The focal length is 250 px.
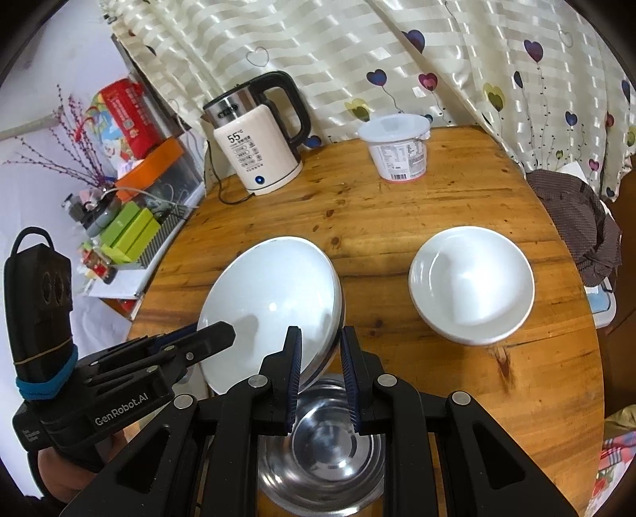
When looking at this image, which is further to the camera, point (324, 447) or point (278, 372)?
point (324, 447)

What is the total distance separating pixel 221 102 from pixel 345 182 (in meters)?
0.286

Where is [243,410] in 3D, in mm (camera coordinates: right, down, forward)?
(-22, 43, 63)

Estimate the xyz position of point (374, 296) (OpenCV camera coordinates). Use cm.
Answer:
(6.2, 2.8, 25.9)

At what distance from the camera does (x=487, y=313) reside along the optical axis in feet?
0.598

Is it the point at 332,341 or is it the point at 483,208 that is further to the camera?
the point at 483,208

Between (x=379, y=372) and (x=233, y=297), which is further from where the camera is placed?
(x=233, y=297)

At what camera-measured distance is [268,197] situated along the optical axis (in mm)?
487

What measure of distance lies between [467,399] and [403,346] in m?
0.157

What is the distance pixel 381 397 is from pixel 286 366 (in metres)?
0.037

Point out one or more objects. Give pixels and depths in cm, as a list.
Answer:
- steel bowl (329, 449): 17.4 cm
- white plate (270, 306): 17.9 cm

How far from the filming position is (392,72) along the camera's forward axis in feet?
1.334

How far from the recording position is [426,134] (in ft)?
0.951

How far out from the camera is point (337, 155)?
19.78 inches

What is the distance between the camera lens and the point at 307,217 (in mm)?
391

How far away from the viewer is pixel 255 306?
0.592 feet

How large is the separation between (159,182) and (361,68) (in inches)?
26.12

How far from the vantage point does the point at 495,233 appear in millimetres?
176
